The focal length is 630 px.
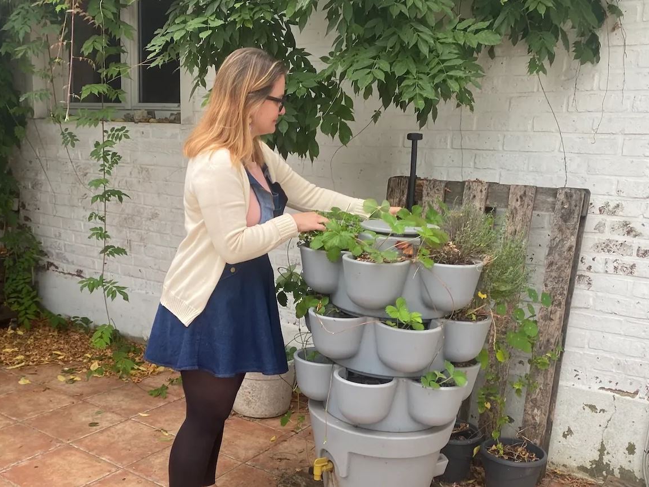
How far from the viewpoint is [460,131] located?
288cm

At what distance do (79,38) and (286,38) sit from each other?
2367 millimetres

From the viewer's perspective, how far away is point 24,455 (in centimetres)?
286

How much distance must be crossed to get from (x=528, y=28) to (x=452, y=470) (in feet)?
6.07

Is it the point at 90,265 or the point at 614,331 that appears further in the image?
the point at 90,265

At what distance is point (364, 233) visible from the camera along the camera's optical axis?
2035 millimetres

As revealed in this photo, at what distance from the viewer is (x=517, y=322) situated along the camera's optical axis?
104 inches

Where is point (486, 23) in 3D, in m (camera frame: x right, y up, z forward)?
(0.60, 0.82, 2.39)

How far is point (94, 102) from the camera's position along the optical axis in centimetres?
462

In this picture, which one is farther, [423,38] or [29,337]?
[29,337]

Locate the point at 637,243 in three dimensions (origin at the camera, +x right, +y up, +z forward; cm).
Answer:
(124, 0, 257)

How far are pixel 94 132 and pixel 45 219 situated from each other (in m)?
0.91

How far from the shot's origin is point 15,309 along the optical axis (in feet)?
15.1

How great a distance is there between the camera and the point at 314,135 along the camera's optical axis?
2774 millimetres

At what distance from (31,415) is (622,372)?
287 centimetres

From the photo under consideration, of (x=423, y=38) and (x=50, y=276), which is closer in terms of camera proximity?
(x=423, y=38)

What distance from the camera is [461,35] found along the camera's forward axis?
2380 mm

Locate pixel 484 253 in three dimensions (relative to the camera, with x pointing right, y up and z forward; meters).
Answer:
(0.54, -0.03, 2.16)

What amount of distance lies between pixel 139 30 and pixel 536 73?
2759mm

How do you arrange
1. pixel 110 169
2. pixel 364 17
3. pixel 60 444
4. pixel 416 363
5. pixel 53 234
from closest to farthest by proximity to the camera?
1. pixel 416 363
2. pixel 364 17
3. pixel 60 444
4. pixel 110 169
5. pixel 53 234

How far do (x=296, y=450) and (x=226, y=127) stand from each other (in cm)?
170

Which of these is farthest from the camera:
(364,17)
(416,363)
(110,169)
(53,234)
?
(53,234)

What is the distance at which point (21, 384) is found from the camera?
3684mm
